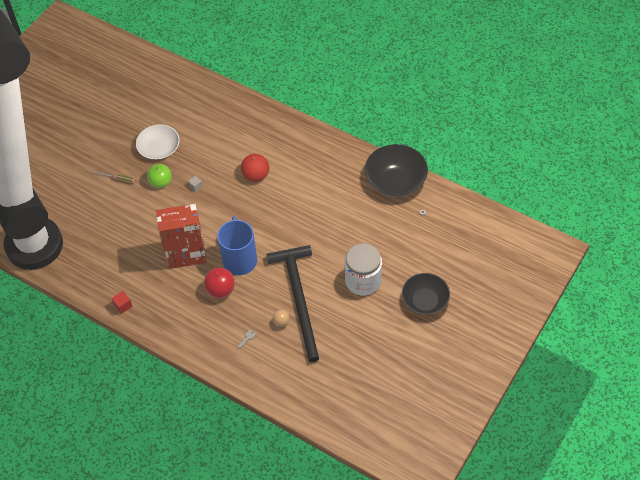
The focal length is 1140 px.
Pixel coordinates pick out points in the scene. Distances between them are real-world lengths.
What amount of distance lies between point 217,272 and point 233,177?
0.336 m

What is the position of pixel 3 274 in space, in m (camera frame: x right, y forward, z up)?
(-1.018, 3.651, -0.111)

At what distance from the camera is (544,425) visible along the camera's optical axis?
3.308 meters

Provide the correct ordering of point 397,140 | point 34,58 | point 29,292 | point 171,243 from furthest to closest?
point 397,140
point 29,292
point 34,58
point 171,243

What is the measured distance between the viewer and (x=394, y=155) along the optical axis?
292.7 cm

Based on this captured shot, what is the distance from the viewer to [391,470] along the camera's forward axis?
2489 mm

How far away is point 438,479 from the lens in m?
2.475

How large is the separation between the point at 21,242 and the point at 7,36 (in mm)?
659

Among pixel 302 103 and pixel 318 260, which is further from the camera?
pixel 302 103

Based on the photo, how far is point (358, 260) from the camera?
104.78 inches

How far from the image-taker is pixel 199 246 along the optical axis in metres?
2.731

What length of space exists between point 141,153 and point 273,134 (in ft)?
1.148

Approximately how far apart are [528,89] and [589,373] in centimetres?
111.2

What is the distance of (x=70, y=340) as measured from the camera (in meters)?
3.512

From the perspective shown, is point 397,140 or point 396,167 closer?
point 396,167

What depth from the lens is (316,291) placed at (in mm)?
2743

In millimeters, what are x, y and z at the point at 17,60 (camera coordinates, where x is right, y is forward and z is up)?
(-607, 2279, 360)

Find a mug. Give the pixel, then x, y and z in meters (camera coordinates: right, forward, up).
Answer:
(232, 245), at (-0.216, 2.808, -0.014)
